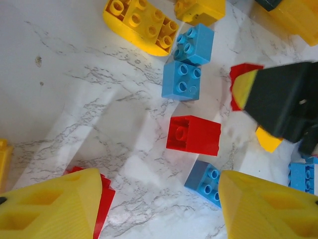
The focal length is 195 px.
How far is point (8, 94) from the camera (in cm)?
12.9
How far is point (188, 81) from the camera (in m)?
0.183
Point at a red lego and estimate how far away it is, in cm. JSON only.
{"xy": [194, 136], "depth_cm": 16.9}
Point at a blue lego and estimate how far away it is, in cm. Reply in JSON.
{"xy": [206, 178], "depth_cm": 19.1}
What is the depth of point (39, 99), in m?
0.138
